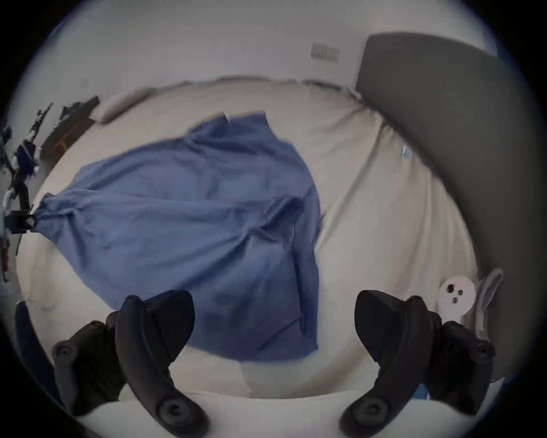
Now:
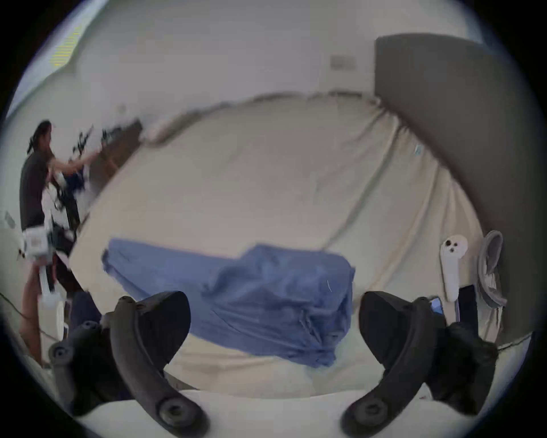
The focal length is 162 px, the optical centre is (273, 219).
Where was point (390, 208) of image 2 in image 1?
[369, 242]
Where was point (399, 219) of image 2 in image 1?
[382, 265]
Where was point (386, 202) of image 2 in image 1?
[362, 230]
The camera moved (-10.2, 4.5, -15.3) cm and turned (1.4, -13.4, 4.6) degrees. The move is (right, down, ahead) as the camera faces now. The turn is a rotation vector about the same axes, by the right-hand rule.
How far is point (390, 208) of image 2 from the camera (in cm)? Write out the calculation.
In image 1: (369, 242)
Lens distortion: too large to triangulate
Depth by eye ~ 29.1 cm
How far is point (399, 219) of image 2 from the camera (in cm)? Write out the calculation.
In image 1: (382, 265)
Lens distortion: too large to triangulate
Depth by eye ~ 27.2 cm
